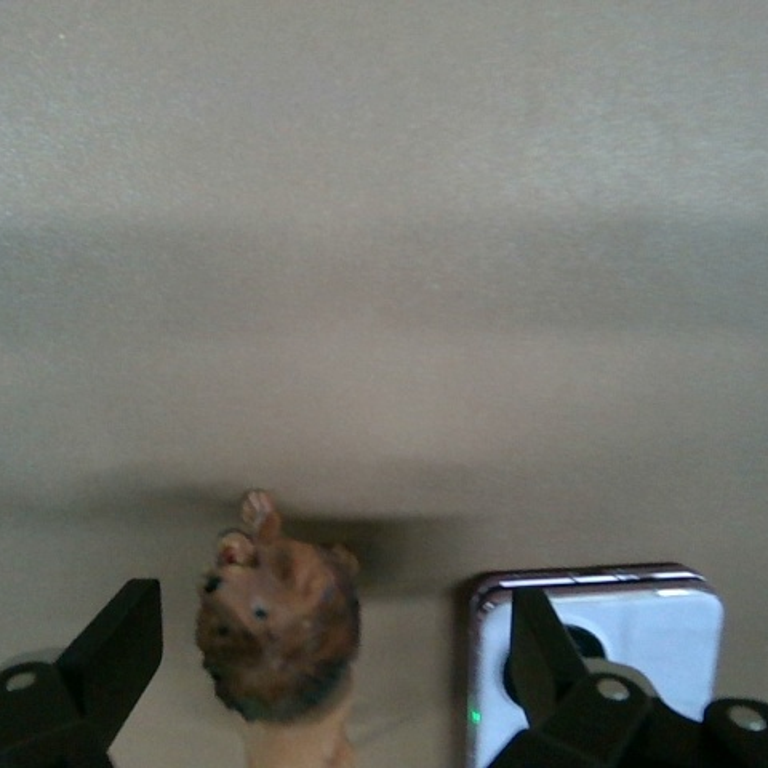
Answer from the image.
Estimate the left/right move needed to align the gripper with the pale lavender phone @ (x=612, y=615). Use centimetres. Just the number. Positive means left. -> -7.7
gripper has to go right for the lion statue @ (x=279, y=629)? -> no
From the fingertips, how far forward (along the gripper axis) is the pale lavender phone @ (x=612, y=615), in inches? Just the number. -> 0.4
